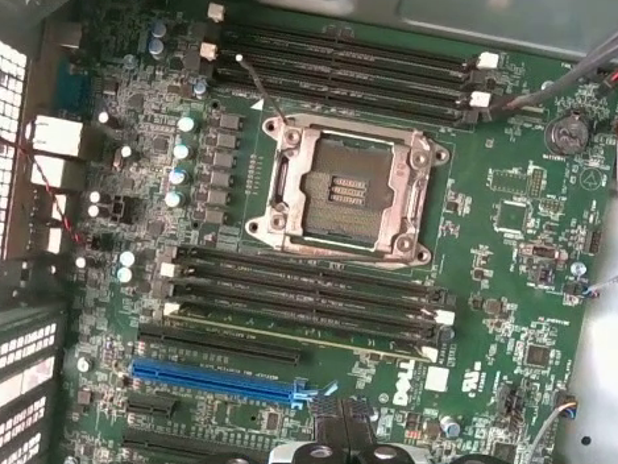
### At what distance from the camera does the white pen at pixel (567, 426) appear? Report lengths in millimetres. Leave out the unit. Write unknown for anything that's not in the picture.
unknown

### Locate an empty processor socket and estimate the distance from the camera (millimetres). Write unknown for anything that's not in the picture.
(347, 185), 286mm

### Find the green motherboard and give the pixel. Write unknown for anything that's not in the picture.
(510, 230)

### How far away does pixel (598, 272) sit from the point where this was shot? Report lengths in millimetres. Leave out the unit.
294

